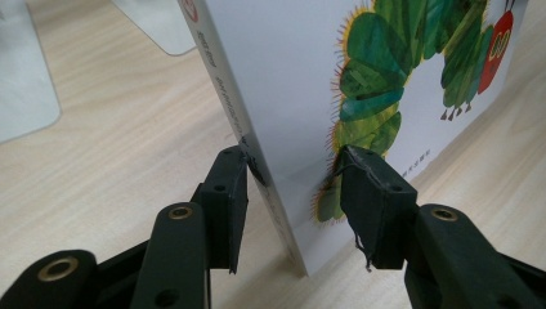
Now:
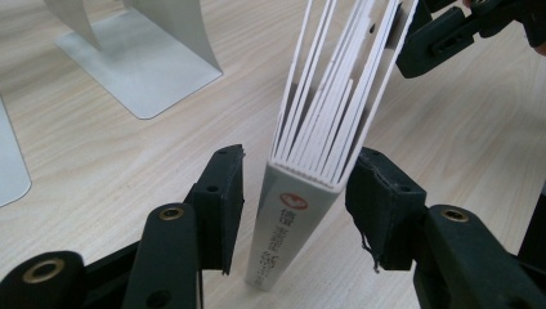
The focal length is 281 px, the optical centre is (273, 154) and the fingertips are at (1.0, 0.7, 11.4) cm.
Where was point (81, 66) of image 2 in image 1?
[113, 1]
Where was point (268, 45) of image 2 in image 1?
out of view
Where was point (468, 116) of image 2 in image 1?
out of view
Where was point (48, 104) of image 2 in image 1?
[79, 37]
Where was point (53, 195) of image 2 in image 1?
[81, 124]
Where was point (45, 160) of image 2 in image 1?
[75, 90]
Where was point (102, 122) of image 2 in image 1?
[131, 57]
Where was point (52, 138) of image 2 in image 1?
[82, 70]
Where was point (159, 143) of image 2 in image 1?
[188, 80]
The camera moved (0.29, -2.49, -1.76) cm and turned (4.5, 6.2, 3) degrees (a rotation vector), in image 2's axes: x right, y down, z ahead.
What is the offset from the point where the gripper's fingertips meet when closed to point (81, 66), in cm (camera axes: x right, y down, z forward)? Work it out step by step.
Match in image 1: (113, 1)
Lens distortion: small
Corrected for the turn = (113, 1) rotated by (-4.5, -6.2, -3) degrees = (70, 28)
Shift in y = 28 - 66 = -38 px
Pixels from centre = 28 - 154 = -126 px
Depth = (focal length · move down - pixels from centre · move ahead) / shift = (281 · (-2.49) - (-126) · (-1.76)) / (-38) = (-699.69 - 221.76) / (-38) = -921.45 / (-38) = 24.2 cm
Right of the camera ≈ -16.7 cm
Down from the camera ≈ -7.8 cm
From the fingertips = (right, down, depth) - fingertips = (-16.7, -7.8, 24.2) - (1.0, 0.7, 11.4) = (-17.7, -8.5, 12.8) cm
Between the fingers? no
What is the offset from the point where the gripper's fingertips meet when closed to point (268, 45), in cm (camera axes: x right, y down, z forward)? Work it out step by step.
Match in image 1: out of view, so can't triangulate
Depth by eye ≈ 29.0 cm
Right of the camera = (x - centre x) · depth / focal length = (268 - 273) · 29.0 / 281 = -0.5 cm
Down from the camera = (y - centre y) · depth / focal length = (45 - 154) · 29.0 / 281 = -11.2 cm
From the fingertips = (right, down, depth) - fingertips = (-0.5, -11.2, 29.0) - (1.0, 0.7, 11.4) = (-1.5, -11.9, 17.6) cm
Between the fingers? no
